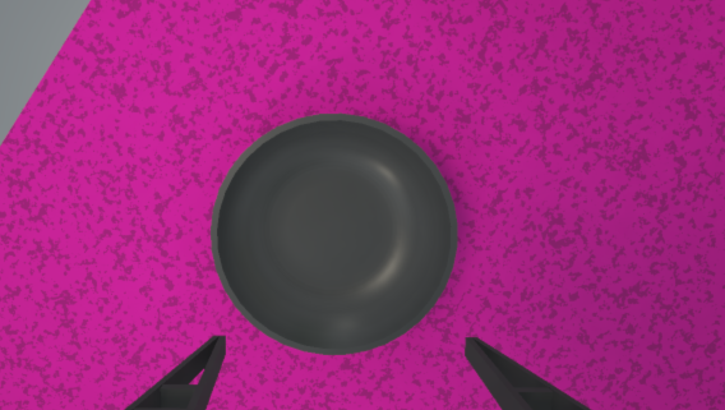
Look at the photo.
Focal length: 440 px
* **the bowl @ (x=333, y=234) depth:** 22 centimeters
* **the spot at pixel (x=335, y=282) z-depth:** 22 centimeters
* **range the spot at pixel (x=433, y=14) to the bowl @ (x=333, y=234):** 11 centimeters
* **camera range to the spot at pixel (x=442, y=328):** 24 centimeters
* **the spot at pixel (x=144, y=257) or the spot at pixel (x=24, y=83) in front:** the spot at pixel (x=144, y=257)
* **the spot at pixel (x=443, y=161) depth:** 22 centimeters
